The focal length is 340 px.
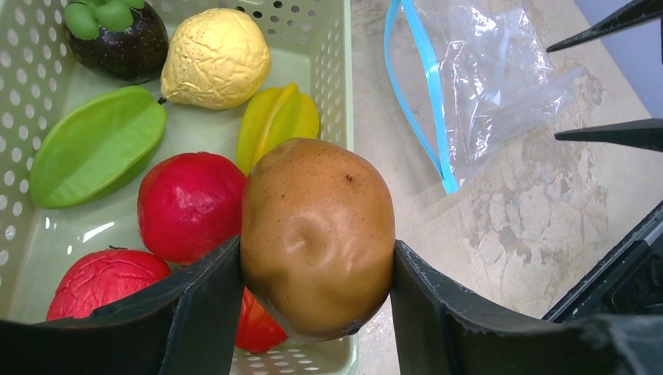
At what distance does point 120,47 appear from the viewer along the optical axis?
8.94 inches

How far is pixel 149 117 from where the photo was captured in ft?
0.77

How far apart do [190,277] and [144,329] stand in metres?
0.03

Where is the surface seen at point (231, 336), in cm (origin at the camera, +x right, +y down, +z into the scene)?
(-3.7, 5.3, 12.0)

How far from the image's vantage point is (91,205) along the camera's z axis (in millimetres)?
237

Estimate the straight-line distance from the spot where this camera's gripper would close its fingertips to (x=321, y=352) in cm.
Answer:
10.3

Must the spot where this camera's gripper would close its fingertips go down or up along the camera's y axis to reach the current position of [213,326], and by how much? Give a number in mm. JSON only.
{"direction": "down", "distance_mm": 17}

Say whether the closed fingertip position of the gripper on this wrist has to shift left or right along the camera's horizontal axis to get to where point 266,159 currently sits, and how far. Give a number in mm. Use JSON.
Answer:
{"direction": "left", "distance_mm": 21}

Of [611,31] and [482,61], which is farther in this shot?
[482,61]

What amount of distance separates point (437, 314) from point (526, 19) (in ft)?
1.64

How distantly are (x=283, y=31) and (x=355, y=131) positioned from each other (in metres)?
0.11

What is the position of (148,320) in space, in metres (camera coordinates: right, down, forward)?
(-0.037, 0.026, 0.066)

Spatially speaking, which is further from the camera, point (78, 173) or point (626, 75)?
point (626, 75)

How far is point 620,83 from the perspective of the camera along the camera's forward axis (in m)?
0.54

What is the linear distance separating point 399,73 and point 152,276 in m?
0.32

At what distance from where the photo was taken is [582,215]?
0.41m

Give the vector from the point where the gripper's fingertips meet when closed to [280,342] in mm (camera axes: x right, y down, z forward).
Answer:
(-29, 75, 69)

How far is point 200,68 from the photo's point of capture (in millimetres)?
236

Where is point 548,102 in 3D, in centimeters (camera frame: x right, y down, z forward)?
(25.8, -10.5, 40.6)

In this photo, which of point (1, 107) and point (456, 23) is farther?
point (456, 23)

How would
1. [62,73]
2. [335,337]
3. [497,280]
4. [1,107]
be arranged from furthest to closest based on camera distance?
1. [497,280]
2. [62,73]
3. [1,107]
4. [335,337]

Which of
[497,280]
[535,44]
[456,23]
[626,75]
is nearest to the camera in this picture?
[456,23]

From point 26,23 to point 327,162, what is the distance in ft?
0.70

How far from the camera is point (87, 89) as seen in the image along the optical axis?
0.26 meters

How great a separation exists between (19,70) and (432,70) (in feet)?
0.95

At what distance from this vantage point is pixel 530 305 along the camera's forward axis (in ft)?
1.14

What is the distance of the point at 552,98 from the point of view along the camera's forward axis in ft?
1.34
